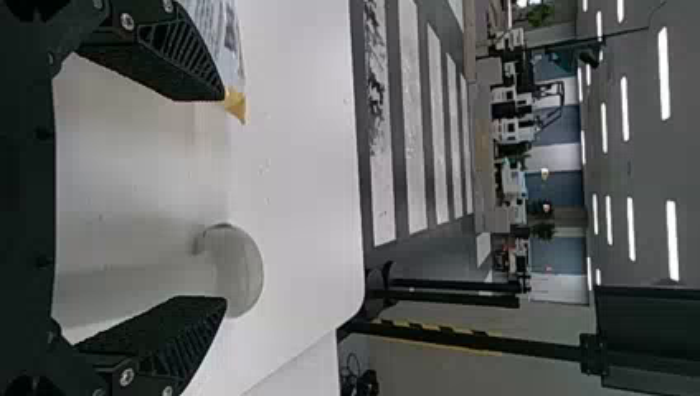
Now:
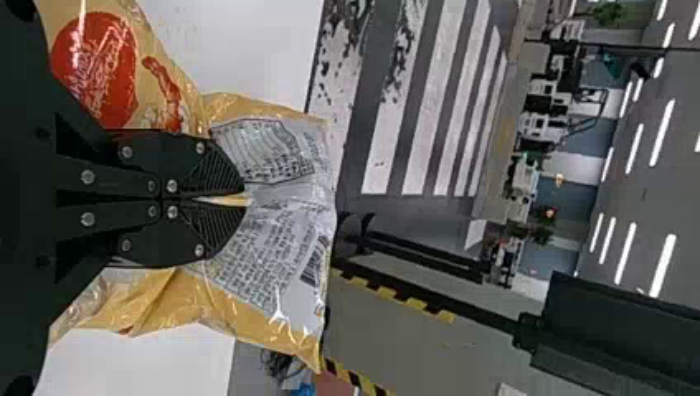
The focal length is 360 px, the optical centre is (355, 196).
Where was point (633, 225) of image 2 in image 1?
[629, 199]
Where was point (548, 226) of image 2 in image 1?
[548, 220]
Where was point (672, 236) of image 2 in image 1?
[671, 202]
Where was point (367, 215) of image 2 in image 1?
[385, 265]
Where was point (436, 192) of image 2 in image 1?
[439, 220]
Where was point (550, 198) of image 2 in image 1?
[541, 192]
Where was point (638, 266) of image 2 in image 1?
[648, 239]
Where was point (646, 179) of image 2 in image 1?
[625, 153]
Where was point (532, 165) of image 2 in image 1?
[516, 167]
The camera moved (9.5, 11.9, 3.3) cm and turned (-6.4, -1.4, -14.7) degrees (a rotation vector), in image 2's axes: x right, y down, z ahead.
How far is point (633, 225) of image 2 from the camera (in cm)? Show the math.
Same point in image 1: (629, 199)
Lens distortion: small
With the camera's turn undone = (629, 199) rotated by (6.4, 1.4, 14.7) degrees = (637, 231)
Parallax in y = 231 − 225 = 6 px, too small to triangulate
Estimated depth ≈ 692.7 cm
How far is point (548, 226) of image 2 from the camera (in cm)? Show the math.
Same point in image 1: (548, 220)
Lens distortion: small
With the camera's turn undone = (548, 220) rotated by (6.4, 1.4, 14.7) degrees = (550, 230)
Parallax in y = 230 − 226 = 4 px, too small to triangulate
Estimated depth ≈ 1271.0 cm
